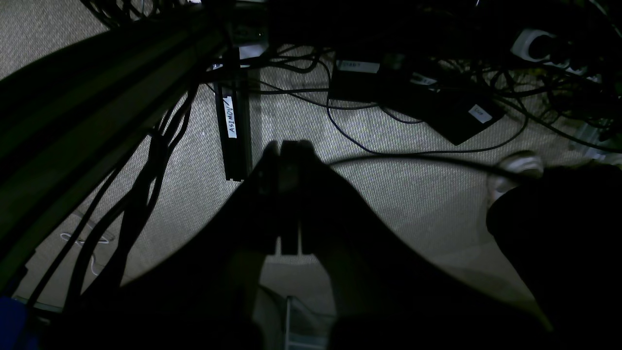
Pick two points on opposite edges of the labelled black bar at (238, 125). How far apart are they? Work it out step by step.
True size ≈ 7.0 cm
Opposite edges: (219, 127), (250, 125)
Size in the image = √((250 − 219)² + (127 − 125)²) = 31 px
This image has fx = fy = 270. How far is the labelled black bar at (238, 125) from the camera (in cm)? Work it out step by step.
Distance = focal length × true size ÷ size in the image = 270 × 7.0 ÷ 31 = 61.0 cm
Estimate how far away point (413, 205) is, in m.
0.794
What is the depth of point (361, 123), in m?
0.650
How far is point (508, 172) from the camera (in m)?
0.693
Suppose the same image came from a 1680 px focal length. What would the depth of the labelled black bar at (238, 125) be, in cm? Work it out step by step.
Distance = focal length × true size ÷ size in the image = 1680 × 7.0 ÷ 31 = 379.4 cm
